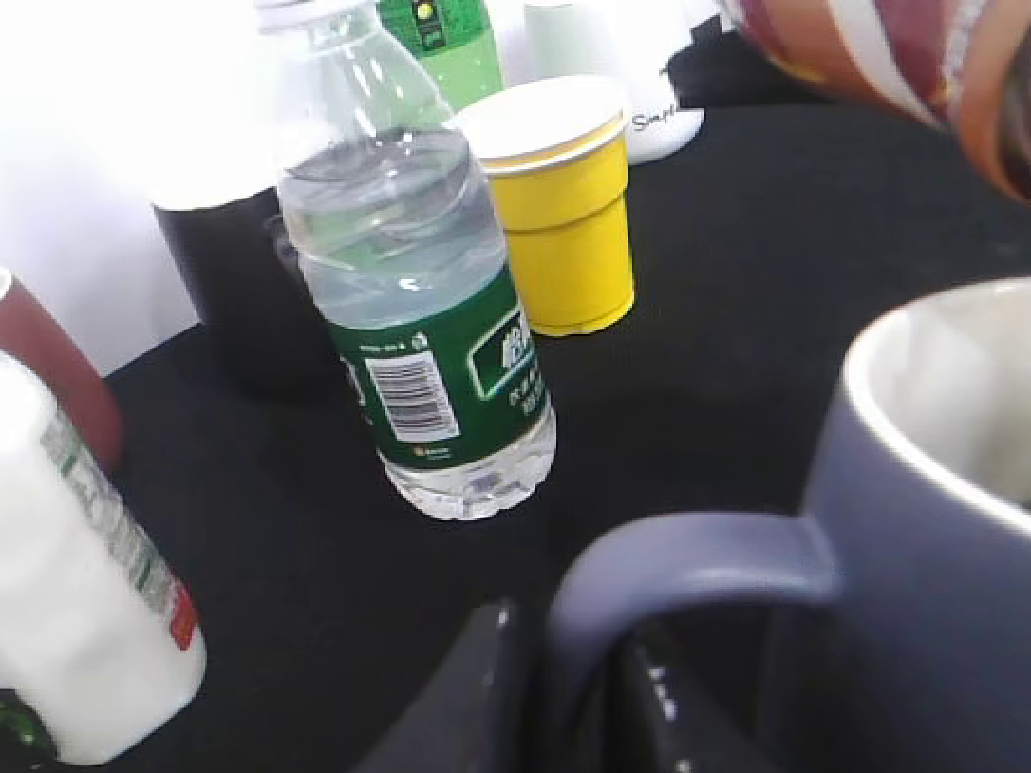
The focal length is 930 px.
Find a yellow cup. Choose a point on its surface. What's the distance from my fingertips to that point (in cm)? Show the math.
Where the fingertips would meet: at (562, 700), depth ≈ 12.0 cm
Yellow cup: at (559, 200), depth ≈ 34.1 cm
Forward = object depth - fingertip depth = 34.1 - 12.0 = 22.1 cm
Right of the fingertips ≈ 0.4 cm
Down from the fingertips ≈ -11.7 cm
Total distance = sqrt(forward^2 + right^2 + down^2) = sqrt(22.1^2 + 0.4^2 + (-11.7)^2) = 25.0 cm
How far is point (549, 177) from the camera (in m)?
0.34
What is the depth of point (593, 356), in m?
0.36
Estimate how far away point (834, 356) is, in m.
0.33
